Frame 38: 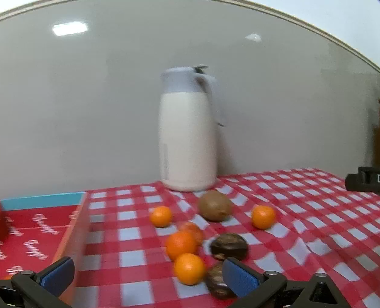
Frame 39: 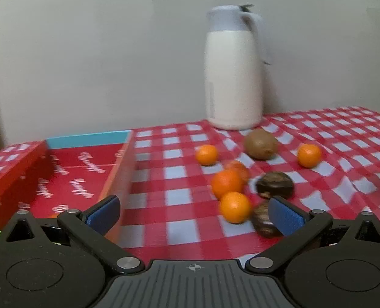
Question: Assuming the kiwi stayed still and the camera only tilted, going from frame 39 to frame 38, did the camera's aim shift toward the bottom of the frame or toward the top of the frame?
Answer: Toward the top of the frame.

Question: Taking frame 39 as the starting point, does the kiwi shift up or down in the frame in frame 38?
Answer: Down.

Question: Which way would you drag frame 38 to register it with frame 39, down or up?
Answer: Up.

